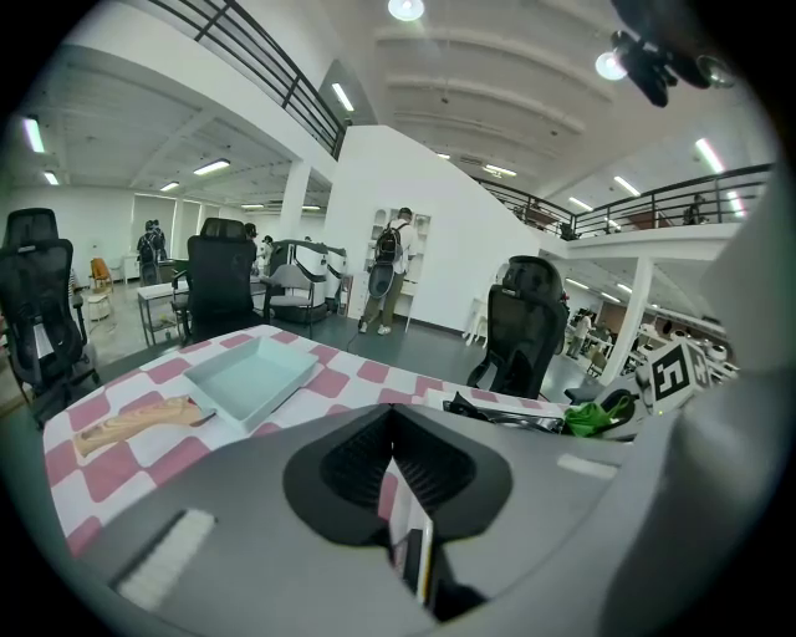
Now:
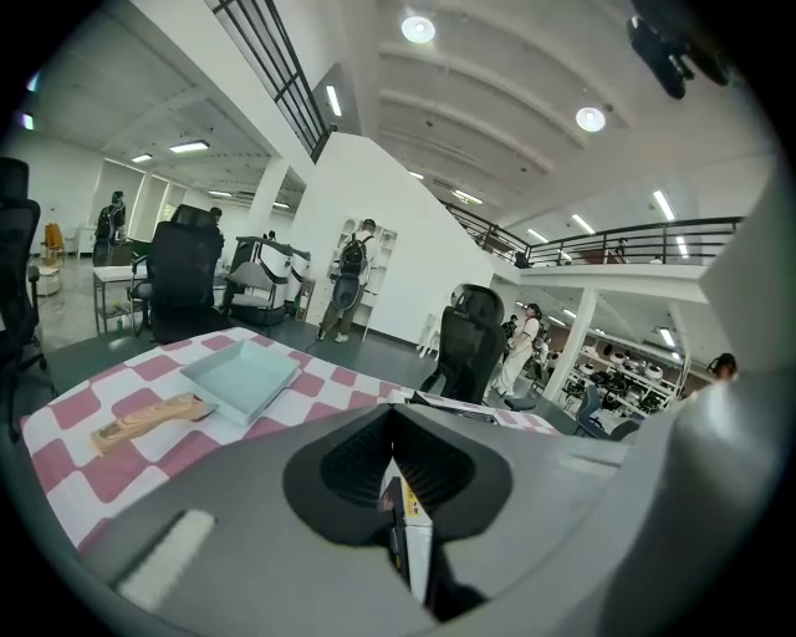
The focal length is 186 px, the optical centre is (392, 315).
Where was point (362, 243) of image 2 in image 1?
[396, 230]
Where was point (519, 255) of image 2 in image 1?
[564, 227]
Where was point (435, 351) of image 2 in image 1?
[483, 338]
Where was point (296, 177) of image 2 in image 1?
[321, 177]
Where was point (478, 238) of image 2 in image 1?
[518, 212]
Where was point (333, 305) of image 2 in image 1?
[372, 296]
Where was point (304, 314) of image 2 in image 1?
[345, 309]
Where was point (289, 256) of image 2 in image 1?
[324, 254]
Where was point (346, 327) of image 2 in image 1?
[388, 319]
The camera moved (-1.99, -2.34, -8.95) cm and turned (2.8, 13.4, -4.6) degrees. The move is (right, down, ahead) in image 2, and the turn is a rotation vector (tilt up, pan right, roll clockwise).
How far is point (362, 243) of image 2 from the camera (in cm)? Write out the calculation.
In image 1: (396, 230)
Lens distortion: small
Without the rotation = (396, 230) rotated by (-2.8, -13.4, 4.6) degrees = (359, 238)
Parallax in y = 238 - 243 = -5 px, too small to triangulate
Depth by eye ≈ 215.9 cm
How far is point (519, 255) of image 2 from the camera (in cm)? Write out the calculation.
In image 1: (564, 227)
Lens distortion: too large to triangulate
Depth by eye ≈ 452.0 cm
